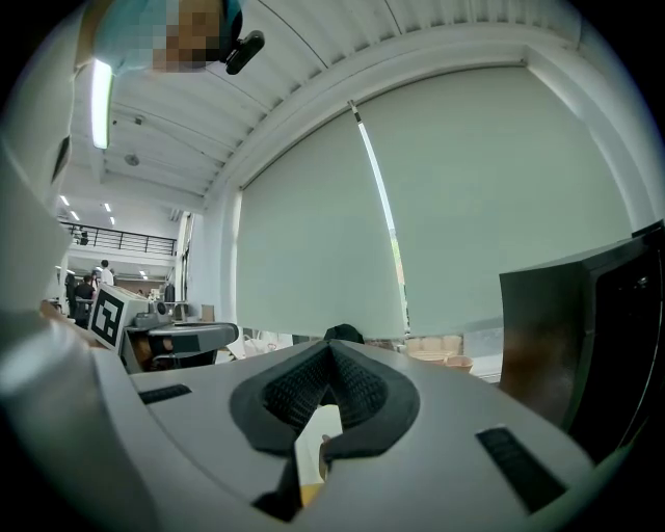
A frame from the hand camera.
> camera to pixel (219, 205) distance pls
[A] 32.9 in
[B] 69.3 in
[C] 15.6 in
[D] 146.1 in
[B]
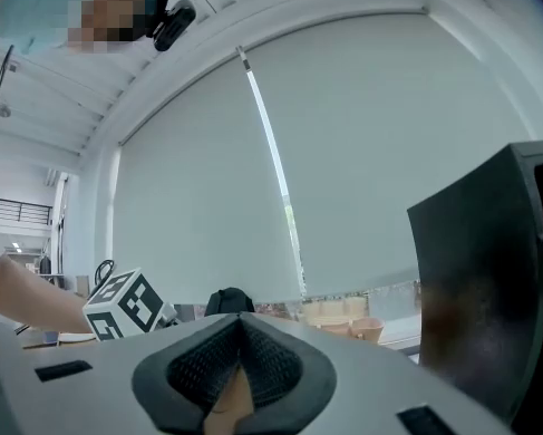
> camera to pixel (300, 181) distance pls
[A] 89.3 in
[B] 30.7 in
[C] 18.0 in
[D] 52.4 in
[B]
